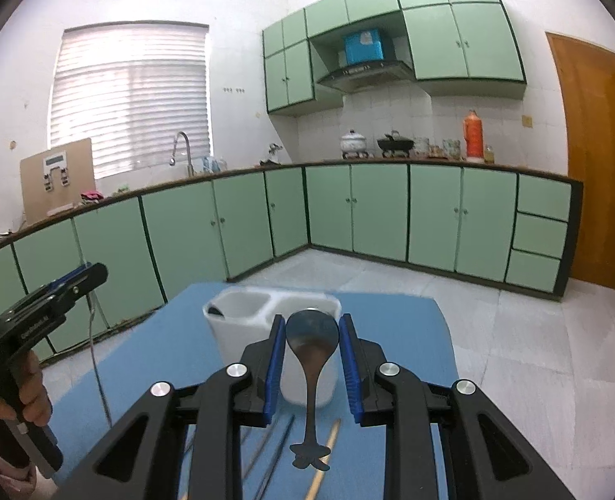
Operator: Which is farther out, pixel column 327, row 156 or pixel column 469, row 146?
Robot: Pixel column 327, row 156
Operator: Depth estimate for pixel column 250, row 59, please.
Robot: 6.8ft
Operator: Depth of pixel column 326, row 125 from the viewer?
Robot: 8.1ft
Operator: Camera-to-pixel column 371, row 401 range?
Robot: 0.2ft
Operator: If I drew a straight line from pixel column 469, row 146 to pixel column 327, row 156, how long would it be?
Robot: 5.2ft
